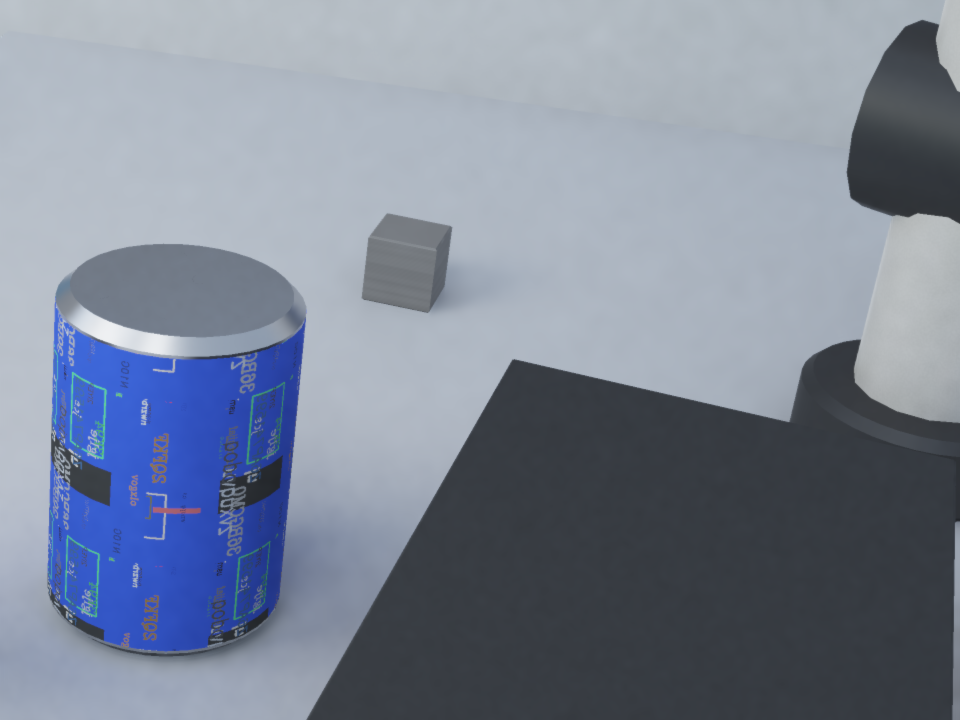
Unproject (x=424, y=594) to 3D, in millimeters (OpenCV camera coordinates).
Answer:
(-13, 56, 424)

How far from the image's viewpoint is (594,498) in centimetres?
47.6

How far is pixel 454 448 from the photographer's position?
27.08 inches

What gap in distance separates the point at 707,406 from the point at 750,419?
14mm

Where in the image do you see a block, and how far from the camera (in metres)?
(406, 262), 0.788 metres

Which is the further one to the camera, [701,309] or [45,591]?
[701,309]

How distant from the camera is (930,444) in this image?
0.670 metres

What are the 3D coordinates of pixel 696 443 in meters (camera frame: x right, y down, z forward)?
(0.063, 0.024, 0.512)

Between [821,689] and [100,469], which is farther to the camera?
[100,469]

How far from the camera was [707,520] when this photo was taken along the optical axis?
0.473m

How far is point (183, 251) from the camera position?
550mm

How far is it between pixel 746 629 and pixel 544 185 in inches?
22.05

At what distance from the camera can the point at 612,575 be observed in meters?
0.443

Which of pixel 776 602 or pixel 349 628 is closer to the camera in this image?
pixel 776 602

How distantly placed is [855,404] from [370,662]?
34.1 centimetres

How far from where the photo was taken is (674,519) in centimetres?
47.2

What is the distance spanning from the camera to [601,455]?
1.635 feet

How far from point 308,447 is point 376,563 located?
0.265 ft
